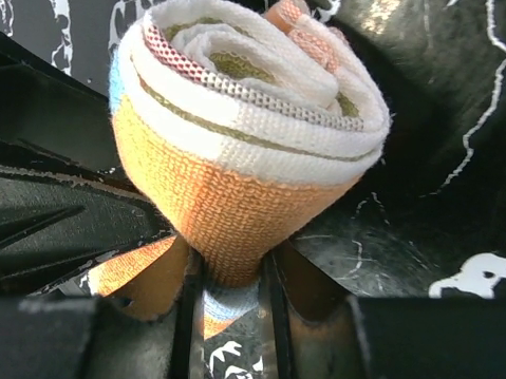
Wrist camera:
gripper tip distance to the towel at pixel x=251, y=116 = 7.3 cm.
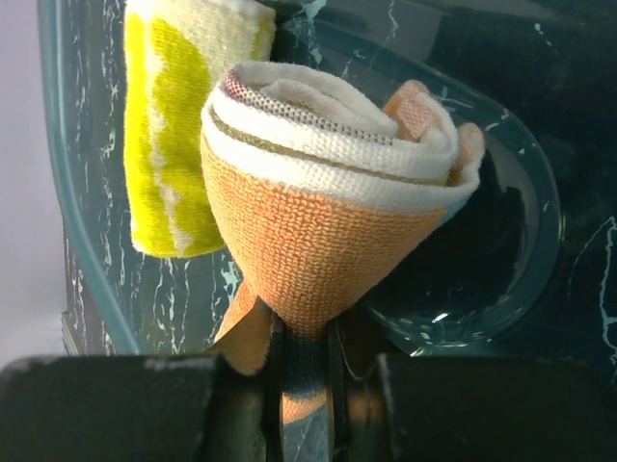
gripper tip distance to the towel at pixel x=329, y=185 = 7.5 cm.
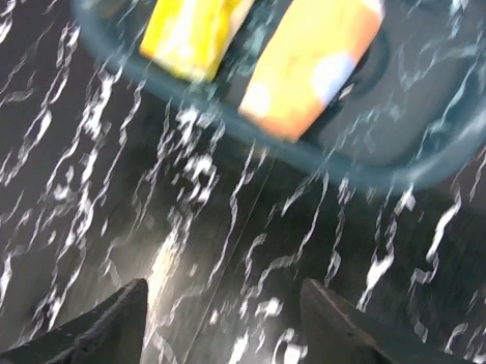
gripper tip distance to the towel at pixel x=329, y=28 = 26.1 cm.
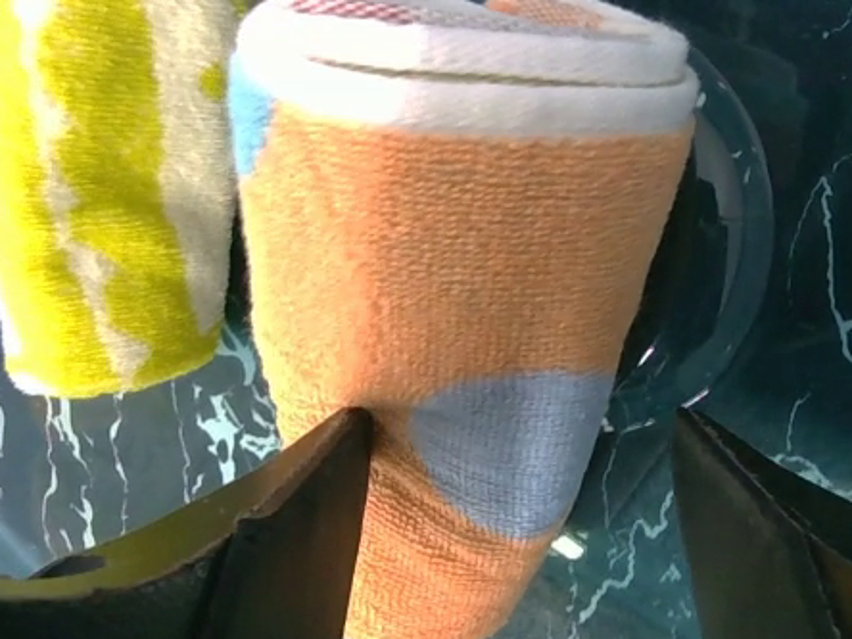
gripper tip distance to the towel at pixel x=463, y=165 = 5.7 cm.
